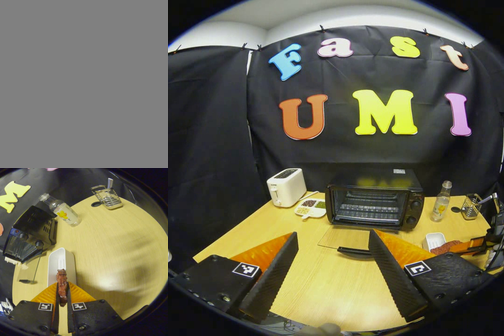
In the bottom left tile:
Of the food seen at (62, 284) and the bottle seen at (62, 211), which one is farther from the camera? bottle
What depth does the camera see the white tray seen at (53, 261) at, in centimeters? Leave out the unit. 19.8
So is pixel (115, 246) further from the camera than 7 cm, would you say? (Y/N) Y.
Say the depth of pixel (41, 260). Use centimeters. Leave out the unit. 30.2
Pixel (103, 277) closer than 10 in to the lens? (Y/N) Y.
